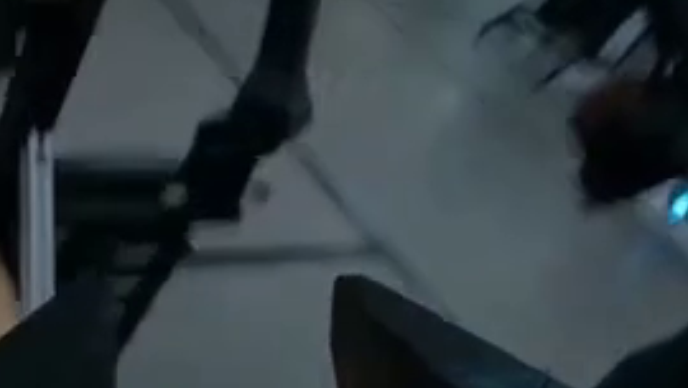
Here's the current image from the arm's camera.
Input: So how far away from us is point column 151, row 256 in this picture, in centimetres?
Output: The z-distance from the camera to point column 151, row 256 is 79.1 centimetres.
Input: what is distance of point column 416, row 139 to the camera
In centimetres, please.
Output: The z-distance from the camera to point column 416, row 139 is 356.9 centimetres.
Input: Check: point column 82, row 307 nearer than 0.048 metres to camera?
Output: nope
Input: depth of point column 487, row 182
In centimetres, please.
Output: The estimated depth of point column 487, row 182 from the camera is 360.3 centimetres.
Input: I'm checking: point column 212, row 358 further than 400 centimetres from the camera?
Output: nope
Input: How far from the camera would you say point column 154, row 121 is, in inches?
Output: Looking through the camera, point column 154, row 121 is about 100.9 inches away.
